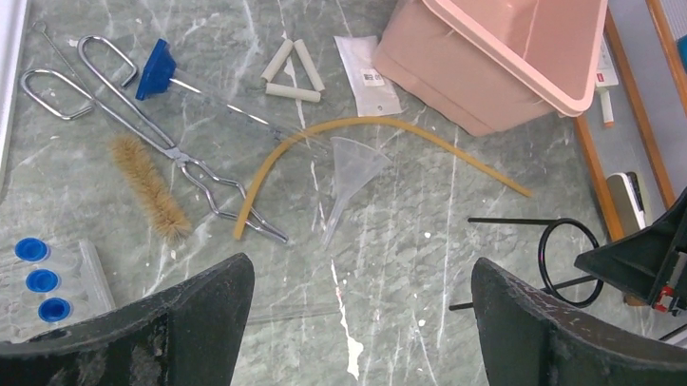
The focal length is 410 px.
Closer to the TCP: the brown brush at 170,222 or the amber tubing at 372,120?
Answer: brown brush
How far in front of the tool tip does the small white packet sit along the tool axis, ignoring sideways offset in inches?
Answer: 12.5
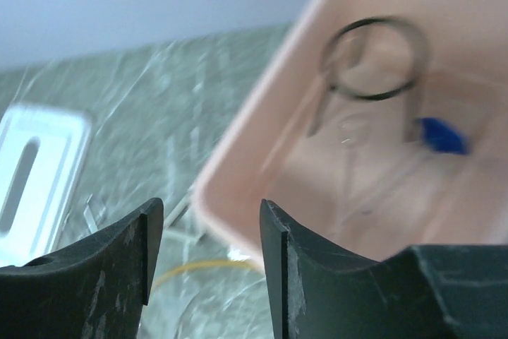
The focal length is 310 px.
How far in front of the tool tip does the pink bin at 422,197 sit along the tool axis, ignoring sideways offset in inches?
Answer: 4.4
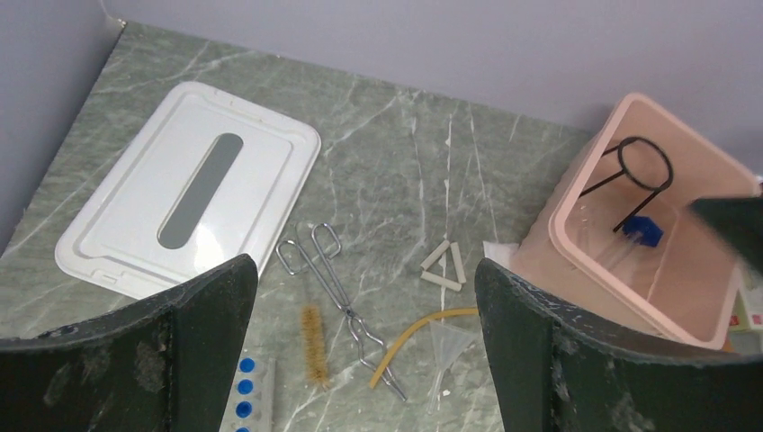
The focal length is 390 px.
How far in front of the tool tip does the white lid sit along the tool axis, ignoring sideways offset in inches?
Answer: 8.8
